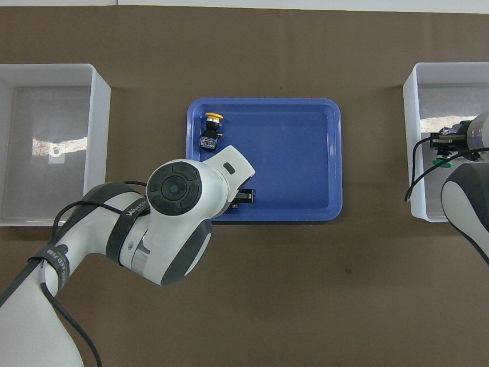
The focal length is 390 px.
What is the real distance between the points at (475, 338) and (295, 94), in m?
0.656
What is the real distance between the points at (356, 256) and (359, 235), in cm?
4.7
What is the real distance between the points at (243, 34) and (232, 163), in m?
0.412
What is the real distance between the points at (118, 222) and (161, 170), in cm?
9.7
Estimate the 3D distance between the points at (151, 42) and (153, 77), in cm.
9.1
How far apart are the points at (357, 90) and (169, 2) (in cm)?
49.0
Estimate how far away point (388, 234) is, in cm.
86.0
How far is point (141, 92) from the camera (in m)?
0.897
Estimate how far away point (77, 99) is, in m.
0.890
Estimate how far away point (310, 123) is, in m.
0.891
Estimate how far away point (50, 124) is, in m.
0.887
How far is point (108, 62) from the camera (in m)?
0.901
